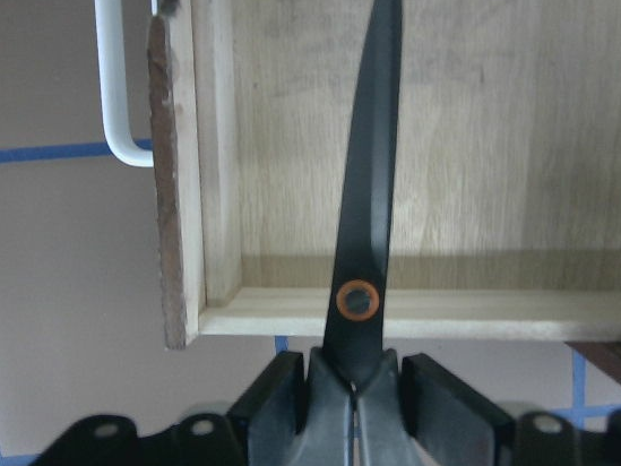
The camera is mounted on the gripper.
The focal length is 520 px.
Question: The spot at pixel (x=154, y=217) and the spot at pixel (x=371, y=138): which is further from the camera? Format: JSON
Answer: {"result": "spot at pixel (x=154, y=217)"}

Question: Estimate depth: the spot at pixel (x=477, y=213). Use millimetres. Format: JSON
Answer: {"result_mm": 268}

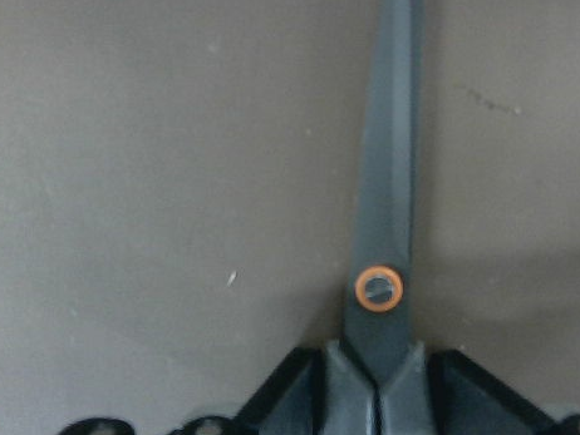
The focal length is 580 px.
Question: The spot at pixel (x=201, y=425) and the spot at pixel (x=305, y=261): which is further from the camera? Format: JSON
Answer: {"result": "spot at pixel (x=305, y=261)"}

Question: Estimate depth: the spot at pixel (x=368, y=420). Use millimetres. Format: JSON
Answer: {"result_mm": 127}

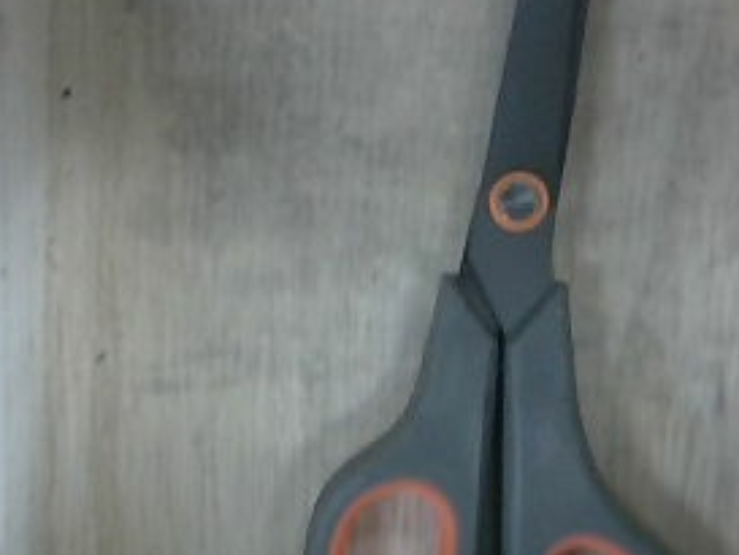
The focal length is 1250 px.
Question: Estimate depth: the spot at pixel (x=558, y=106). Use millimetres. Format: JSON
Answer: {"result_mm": 217}

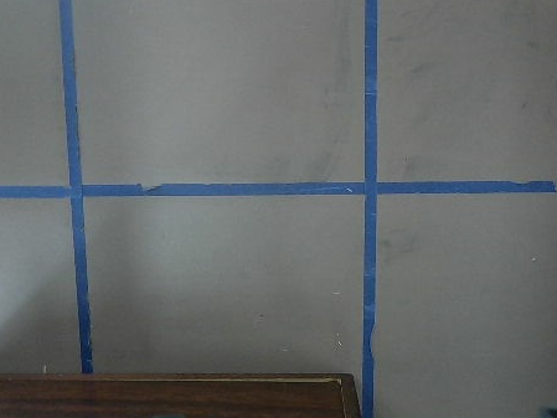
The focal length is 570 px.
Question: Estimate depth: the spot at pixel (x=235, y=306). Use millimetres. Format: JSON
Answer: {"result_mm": 496}

